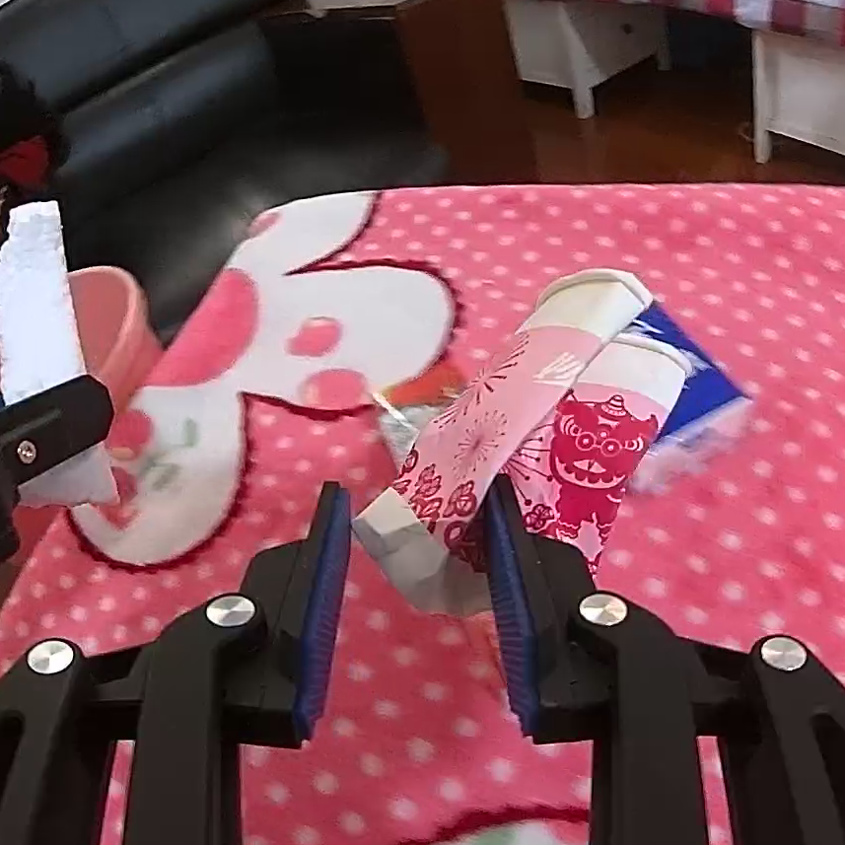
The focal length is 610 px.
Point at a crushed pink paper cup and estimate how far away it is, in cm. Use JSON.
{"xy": [414, 532], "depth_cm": 11.6}
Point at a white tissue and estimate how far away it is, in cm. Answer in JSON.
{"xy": [36, 327], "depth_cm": 15.7}
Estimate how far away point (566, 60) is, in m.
1.444
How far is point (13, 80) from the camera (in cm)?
65.0
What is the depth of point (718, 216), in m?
0.294
